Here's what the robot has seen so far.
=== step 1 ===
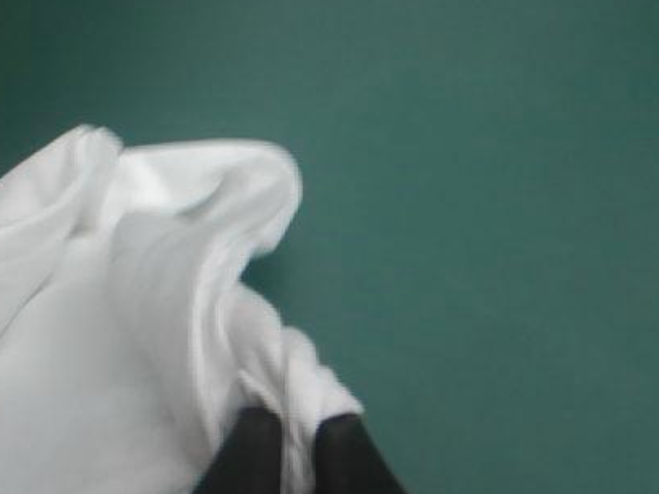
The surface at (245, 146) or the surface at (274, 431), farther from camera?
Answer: Comparing the surface at (245, 146) with the surface at (274, 431), the object at greater depth is the surface at (245, 146).
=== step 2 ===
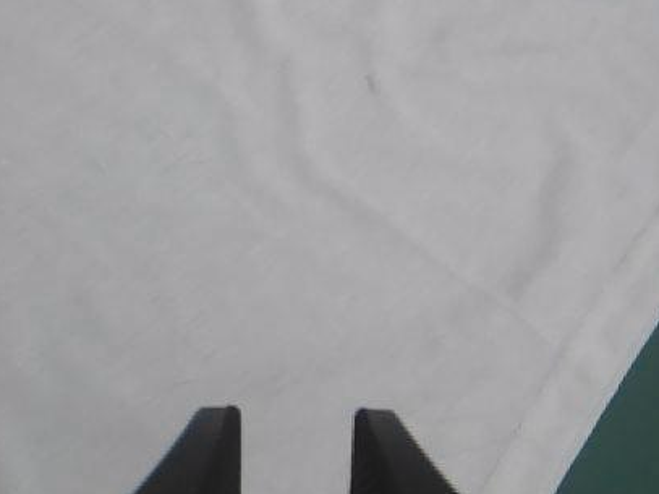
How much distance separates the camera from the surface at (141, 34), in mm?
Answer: From the viewpoint of this photo, the surface at (141, 34) is 279 mm away.
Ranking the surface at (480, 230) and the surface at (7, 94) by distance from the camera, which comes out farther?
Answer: Comparing how far the surface at (480, 230) and the surface at (7, 94) are from the camera, the farther is the surface at (480, 230).
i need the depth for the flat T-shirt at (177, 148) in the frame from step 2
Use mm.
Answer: From the lens, the flat T-shirt at (177, 148) in the frame from step 2 is about 280 mm away.
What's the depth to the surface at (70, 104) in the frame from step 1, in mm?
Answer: The surface at (70, 104) in the frame from step 1 has a depth from the camera of 376 mm.
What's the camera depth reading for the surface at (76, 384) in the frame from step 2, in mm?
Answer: The picture puts the surface at (76, 384) in the frame from step 2 at a depth of 268 mm.
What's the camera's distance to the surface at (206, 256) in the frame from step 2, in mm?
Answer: Seen from the camera, the surface at (206, 256) in the frame from step 2 lies at a depth of 281 mm.
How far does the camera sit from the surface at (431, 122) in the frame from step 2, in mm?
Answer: Measured from the camera, the surface at (431, 122) in the frame from step 2 is 305 mm away.
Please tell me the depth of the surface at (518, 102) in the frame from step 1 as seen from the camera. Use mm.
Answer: The distance from the camera to the surface at (518, 102) in the frame from step 1 is 399 mm.
